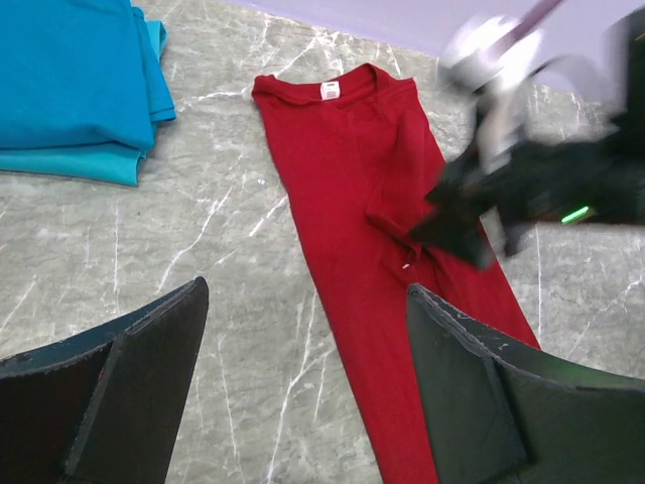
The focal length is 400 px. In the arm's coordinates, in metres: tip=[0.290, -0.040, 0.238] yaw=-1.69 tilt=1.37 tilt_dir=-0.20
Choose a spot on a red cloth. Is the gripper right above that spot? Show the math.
Red cloth: pixel (357, 156)
Going straight down, the gripper lands at: (224, 376)
Offset right in the image ≈ 0.124 m
Offset up in the image ≈ 0.260 m
Image right, in the arm's axes = (cos(yaw), sin(yaw)) = (cos(-1.69), sin(-1.69)) = (-0.119, -0.993)
Image up, in the arm's axes = (-sin(yaw), cos(yaw)) = (0.993, -0.119)
Move = offset right × image right + offset up × image up = 0.124 × (-0.119, -0.993) + 0.260 × (0.993, -0.119) = (0.243, -0.154) m
New position = tip + move = (0.290, -0.040) + (0.243, -0.154) = (0.533, -0.194) m
Distance to move = √(0.243² + (-0.154)²) = 0.288 m
Lined up (within 0.02 m)? 0.288 ≥ 0.02, so no
